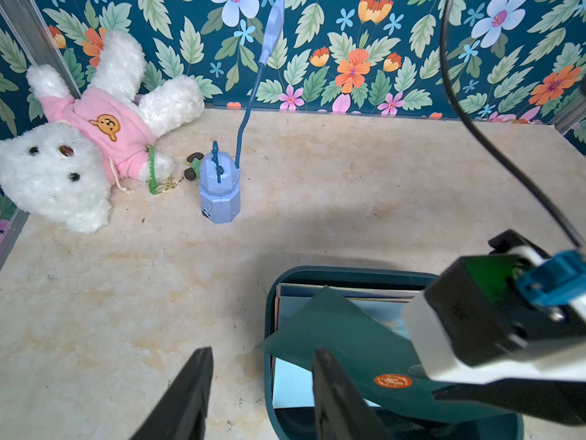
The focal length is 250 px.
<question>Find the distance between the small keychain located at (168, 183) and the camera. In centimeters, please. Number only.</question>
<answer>39.5</answer>
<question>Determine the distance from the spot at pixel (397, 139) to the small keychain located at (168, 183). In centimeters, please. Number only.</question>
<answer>49.0</answer>
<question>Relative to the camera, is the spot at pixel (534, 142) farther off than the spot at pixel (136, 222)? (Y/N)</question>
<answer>Y.</answer>
